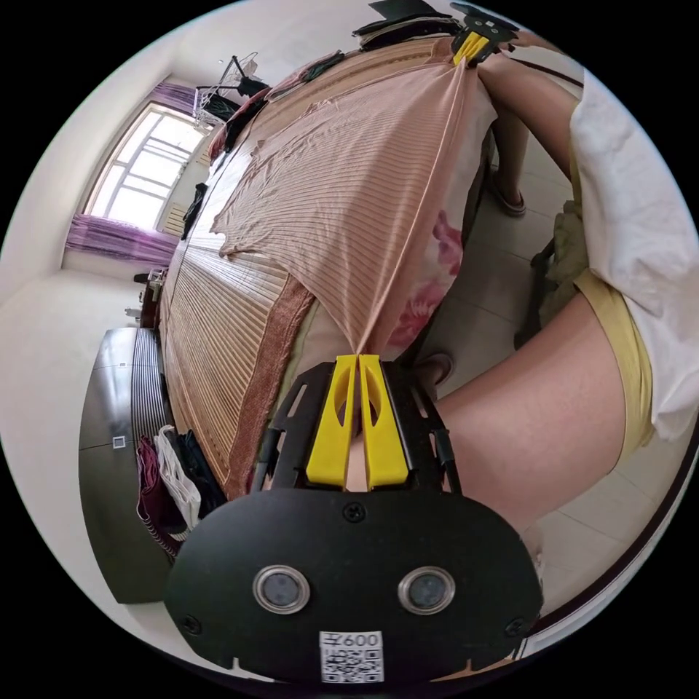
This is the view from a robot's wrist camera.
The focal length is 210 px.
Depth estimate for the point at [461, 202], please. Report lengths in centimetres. 27.2 centimetres
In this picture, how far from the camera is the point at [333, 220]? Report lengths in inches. 9.4 inches
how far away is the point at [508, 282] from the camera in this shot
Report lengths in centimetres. 63.5 centimetres
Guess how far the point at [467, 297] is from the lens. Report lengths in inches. 28.7 inches
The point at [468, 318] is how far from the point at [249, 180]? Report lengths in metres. 0.920 metres
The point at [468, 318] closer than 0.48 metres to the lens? no
